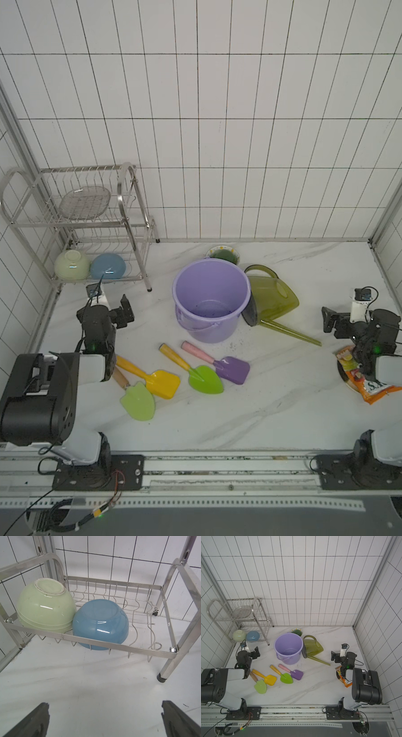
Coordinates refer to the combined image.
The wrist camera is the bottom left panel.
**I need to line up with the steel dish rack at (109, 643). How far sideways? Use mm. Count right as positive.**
+16

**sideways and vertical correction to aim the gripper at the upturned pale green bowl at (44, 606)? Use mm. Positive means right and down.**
-85, -49

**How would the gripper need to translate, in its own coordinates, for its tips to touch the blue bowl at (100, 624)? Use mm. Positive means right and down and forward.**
+3, -26, +111

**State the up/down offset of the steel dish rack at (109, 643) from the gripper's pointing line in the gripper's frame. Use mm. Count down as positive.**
-3

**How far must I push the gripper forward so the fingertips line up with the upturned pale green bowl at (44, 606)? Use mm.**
124

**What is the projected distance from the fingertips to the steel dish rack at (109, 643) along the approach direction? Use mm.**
92

